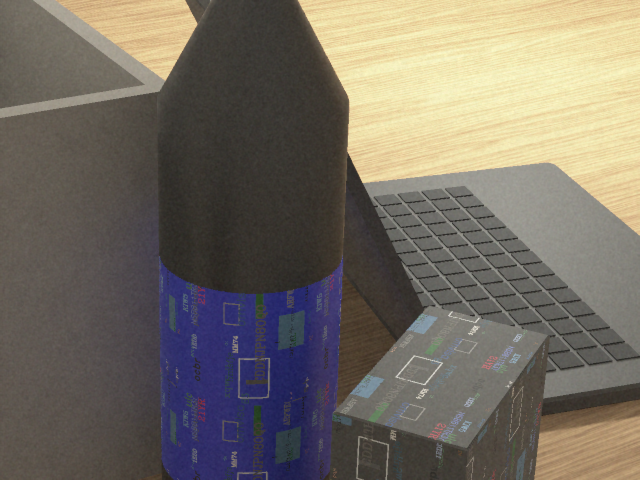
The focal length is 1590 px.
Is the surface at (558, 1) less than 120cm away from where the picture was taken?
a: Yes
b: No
b
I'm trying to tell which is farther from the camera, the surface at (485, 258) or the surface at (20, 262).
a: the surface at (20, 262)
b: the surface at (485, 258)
b
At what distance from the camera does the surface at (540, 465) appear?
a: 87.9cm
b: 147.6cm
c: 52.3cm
a
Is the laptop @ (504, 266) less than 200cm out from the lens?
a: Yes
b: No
a
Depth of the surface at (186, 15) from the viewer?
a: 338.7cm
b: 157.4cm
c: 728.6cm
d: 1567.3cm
b
